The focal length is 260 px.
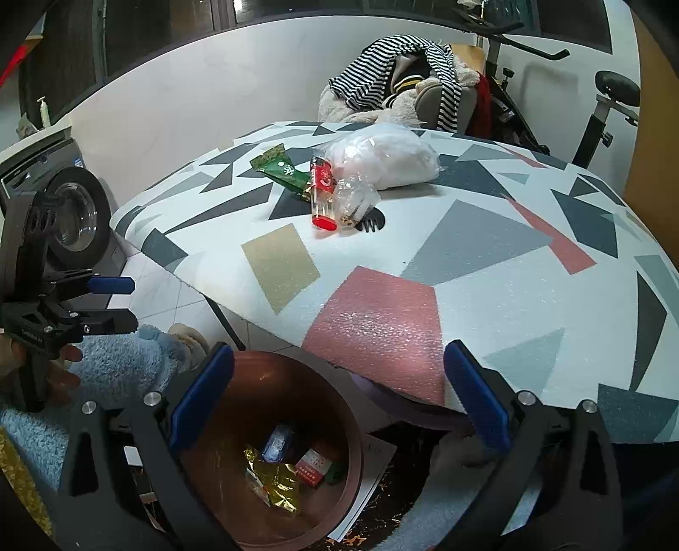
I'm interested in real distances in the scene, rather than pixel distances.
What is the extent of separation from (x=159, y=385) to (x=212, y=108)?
44.59 inches

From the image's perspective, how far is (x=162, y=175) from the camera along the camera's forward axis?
1016 mm

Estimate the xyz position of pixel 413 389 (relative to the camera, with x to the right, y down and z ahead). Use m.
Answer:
(0.037, 0.059, 0.119)

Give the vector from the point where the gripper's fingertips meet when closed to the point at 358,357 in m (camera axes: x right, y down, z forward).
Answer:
(0.009, 0.010, 0.007)

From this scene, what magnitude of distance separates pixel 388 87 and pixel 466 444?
102.4 cm

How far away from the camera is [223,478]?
0.987ft

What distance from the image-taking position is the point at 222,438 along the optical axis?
0.342 meters

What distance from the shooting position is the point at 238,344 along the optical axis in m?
0.690

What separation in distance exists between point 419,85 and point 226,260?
2.449 ft

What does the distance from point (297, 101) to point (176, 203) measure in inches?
38.52

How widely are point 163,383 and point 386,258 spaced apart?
44.7cm

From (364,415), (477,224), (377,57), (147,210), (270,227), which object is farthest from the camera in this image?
(377,57)

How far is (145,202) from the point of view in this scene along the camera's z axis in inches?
14.65

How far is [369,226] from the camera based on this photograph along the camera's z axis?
21.8 cm

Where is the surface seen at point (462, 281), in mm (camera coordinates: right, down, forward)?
(81, 6, 159)

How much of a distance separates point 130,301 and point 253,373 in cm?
103.6

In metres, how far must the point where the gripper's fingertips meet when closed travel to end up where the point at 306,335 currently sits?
0.030

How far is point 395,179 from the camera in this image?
0.806 feet

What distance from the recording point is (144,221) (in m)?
0.307

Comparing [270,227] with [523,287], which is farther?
[270,227]

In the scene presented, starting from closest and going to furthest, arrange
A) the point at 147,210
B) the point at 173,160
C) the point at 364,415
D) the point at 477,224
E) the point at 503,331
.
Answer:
1. the point at 503,331
2. the point at 477,224
3. the point at 147,210
4. the point at 364,415
5. the point at 173,160

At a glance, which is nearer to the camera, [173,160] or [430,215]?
[430,215]

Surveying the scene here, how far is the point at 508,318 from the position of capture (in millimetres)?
132

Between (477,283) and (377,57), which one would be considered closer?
(477,283)

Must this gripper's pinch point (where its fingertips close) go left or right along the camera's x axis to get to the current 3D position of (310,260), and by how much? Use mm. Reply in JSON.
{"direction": "left", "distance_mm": 22}

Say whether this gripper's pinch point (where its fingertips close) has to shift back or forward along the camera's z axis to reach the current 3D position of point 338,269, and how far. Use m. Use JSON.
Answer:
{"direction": "forward", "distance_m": 0.052}

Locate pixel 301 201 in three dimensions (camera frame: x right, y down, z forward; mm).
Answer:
(-41, -75, 268)
